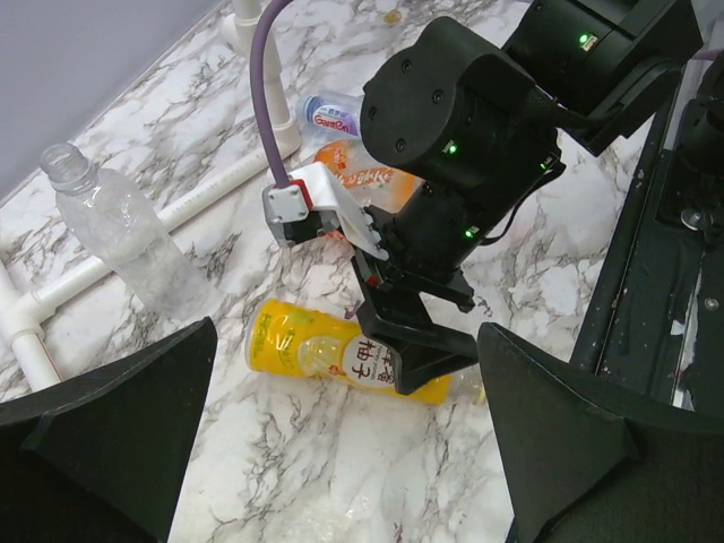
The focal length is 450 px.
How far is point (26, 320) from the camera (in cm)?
45.6
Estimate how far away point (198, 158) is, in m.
0.587
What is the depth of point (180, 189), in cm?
56.3
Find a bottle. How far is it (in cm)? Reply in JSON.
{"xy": [102, 204], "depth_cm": 33.2}
